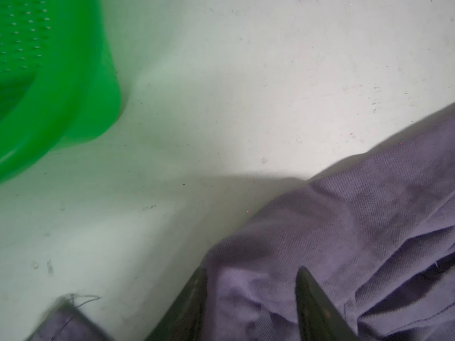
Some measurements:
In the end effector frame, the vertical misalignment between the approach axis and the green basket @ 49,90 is 8.0 centimetres up.
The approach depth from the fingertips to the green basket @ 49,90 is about 1.2 centimetres.
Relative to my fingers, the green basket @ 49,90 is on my left.
